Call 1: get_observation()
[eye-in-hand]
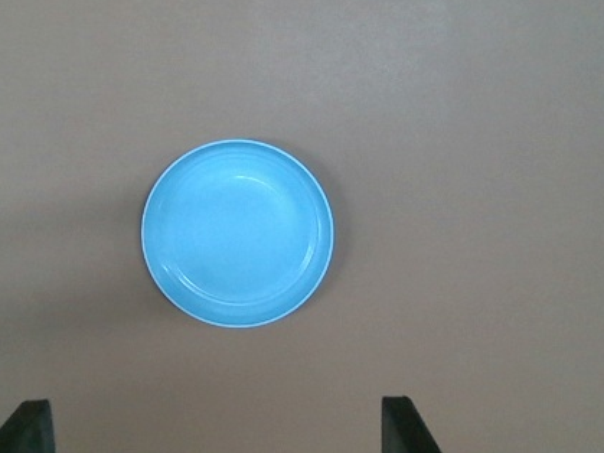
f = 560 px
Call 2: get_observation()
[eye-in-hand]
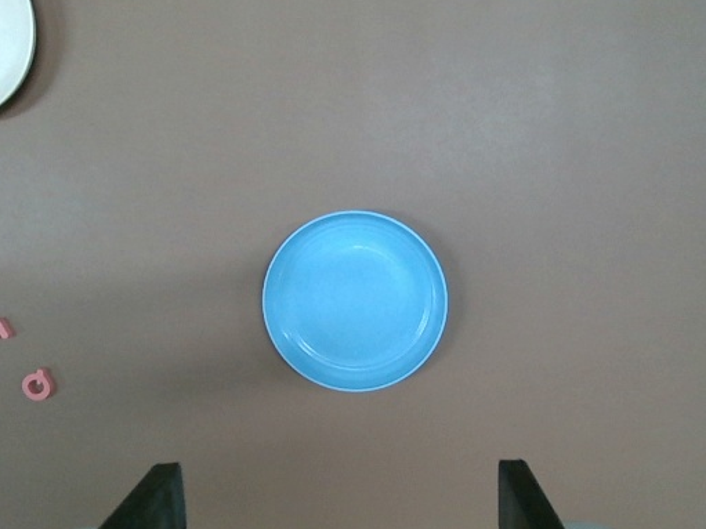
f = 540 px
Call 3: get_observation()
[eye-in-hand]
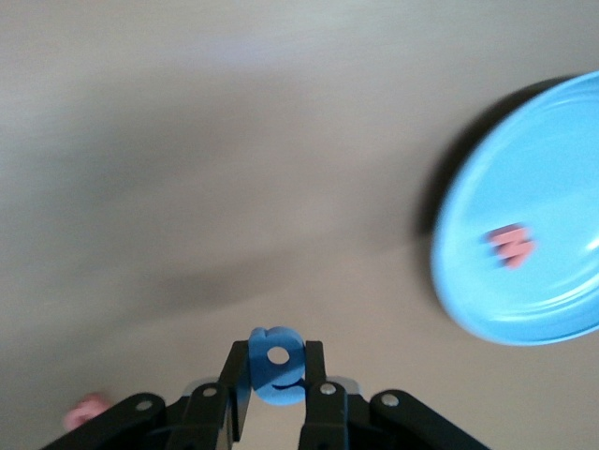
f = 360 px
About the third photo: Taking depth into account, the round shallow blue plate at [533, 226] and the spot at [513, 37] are one hundred twenty-eight millimetres apart.
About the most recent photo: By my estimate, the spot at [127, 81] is one hundred ninety-six millimetres from the camera.
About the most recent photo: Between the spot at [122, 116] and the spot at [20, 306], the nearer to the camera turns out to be the spot at [122, 116].
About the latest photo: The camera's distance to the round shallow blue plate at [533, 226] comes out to two hundred fifty-eight millimetres.
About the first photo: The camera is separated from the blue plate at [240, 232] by five hundred ninety-one millimetres.
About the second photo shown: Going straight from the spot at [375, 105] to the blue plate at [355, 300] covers two hundred nine millimetres.
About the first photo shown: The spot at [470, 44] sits five hundred seventy-two millimetres from the camera.
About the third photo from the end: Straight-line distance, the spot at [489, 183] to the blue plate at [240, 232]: two hundred sixty-seven millimetres.
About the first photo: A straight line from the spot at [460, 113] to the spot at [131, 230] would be three hundred sixty-six millimetres long.
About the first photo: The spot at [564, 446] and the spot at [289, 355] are three hundred thirty-one millimetres apart.
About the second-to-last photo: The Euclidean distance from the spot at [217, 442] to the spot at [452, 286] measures three hundred thirty millimetres.
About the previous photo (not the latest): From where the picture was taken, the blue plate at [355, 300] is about five hundred ninety-one millimetres away.
